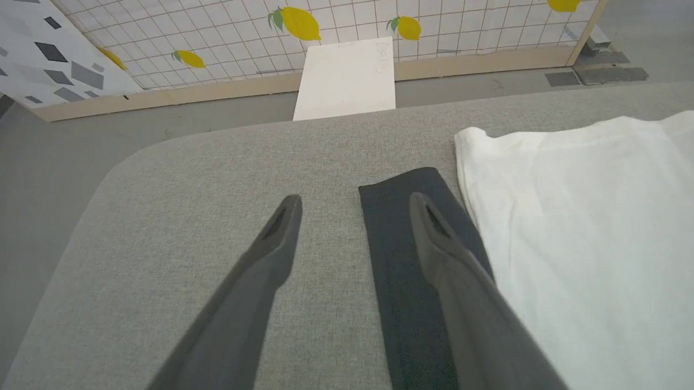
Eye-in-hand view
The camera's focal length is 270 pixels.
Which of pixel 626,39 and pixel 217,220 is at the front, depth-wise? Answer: Pixel 217,220.
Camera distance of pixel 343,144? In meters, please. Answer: 0.251 m.
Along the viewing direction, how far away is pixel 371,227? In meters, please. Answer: 0.200 m.
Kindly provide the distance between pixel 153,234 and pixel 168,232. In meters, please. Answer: 0.016 m.
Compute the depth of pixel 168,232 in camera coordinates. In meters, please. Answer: 0.241 m.
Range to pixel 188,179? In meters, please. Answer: 0.266 m.
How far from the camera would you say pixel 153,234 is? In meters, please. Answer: 0.243 m.
